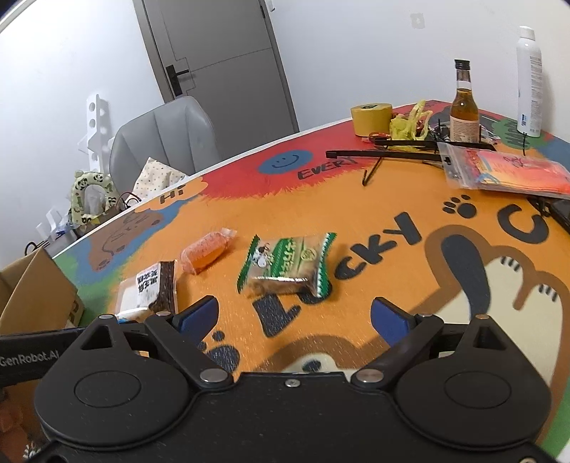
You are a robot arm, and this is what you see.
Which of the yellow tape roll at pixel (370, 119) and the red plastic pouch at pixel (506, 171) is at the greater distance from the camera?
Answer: The yellow tape roll.
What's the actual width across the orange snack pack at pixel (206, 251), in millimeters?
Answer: Close to 27 mm.
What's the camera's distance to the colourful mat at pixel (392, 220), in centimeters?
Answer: It's roughly 25.4 cm from the lens.
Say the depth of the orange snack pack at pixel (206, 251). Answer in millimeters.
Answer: It's 260 mm away.
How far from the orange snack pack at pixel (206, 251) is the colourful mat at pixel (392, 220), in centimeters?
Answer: Estimated: 18.9 cm.
